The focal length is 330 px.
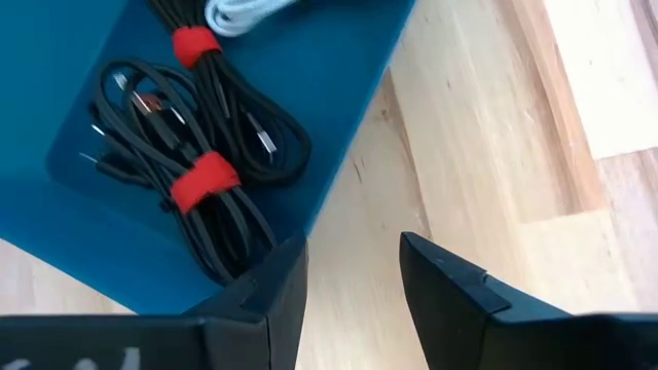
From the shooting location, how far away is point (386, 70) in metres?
0.188

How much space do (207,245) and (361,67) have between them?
0.127 metres

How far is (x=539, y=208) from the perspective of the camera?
0.175 meters

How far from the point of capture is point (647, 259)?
0.550 feet

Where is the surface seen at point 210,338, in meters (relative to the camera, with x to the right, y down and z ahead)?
(-0.012, 0.016, 0.035)

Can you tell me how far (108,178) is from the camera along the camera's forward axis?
0.645 ft

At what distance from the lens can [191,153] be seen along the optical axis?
15.3 centimetres

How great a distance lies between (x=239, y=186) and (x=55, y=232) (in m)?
0.081

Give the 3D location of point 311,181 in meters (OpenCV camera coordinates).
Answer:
(-0.009, -0.004, 0.186)

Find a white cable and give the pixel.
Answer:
(242, 12)

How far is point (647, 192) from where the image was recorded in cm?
17.1

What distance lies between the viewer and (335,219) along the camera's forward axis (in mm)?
184

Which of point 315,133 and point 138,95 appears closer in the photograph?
point 138,95

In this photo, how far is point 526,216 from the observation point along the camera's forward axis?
17.5cm

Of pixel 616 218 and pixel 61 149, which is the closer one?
pixel 616 218

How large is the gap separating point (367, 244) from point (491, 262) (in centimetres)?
6.6

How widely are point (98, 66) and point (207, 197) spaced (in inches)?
5.13

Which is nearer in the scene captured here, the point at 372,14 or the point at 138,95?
the point at 138,95
